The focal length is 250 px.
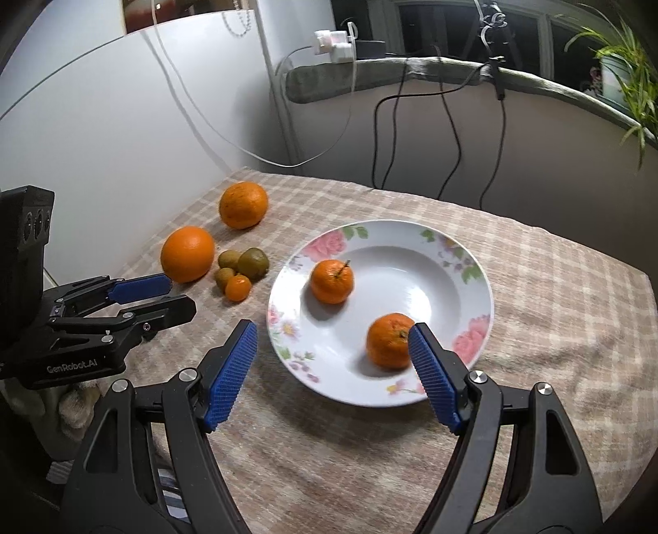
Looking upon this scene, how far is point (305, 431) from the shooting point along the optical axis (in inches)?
5.74

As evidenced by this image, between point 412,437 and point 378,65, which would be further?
point 378,65

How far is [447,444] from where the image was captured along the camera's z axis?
0.120 meters

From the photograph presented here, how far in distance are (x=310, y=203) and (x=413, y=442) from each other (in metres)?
0.316

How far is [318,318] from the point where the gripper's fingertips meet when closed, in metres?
0.081

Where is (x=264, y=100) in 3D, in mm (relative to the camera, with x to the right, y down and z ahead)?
(-158, -379, 502)

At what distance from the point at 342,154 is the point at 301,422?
514 mm

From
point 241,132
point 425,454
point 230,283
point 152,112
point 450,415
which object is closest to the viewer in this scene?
point 450,415

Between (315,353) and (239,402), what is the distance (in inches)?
2.95

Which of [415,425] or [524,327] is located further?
[524,327]

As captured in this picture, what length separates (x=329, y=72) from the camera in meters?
0.407

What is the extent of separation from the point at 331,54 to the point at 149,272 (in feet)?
1.625

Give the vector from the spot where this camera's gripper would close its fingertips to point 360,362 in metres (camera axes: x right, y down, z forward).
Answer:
(0.020, 0.040, 0.046)

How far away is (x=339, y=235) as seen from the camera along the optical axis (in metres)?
0.251

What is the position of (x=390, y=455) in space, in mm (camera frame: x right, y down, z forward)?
(38, 127, 124)

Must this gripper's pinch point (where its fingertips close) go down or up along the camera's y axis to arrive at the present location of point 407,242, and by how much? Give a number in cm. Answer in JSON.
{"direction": "up", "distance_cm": 5.3}

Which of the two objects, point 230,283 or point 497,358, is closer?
point 497,358

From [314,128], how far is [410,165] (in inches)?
9.30

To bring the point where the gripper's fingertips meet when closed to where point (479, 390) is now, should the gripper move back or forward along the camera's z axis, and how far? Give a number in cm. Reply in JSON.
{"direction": "back", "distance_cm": 6.6}

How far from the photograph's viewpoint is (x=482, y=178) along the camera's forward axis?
14.86 inches

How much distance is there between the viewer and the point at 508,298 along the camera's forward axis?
0.193 meters

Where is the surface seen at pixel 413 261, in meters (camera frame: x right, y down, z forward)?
(0.077, 0.002, 0.229)

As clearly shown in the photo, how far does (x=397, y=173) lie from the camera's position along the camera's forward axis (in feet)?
1.560

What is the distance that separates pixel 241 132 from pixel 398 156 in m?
0.343

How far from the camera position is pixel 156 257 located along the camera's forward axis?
1.084 ft

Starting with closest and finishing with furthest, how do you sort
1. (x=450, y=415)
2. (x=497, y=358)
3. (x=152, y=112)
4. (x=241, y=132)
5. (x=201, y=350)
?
(x=450, y=415)
(x=497, y=358)
(x=201, y=350)
(x=152, y=112)
(x=241, y=132)

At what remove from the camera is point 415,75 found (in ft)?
1.032
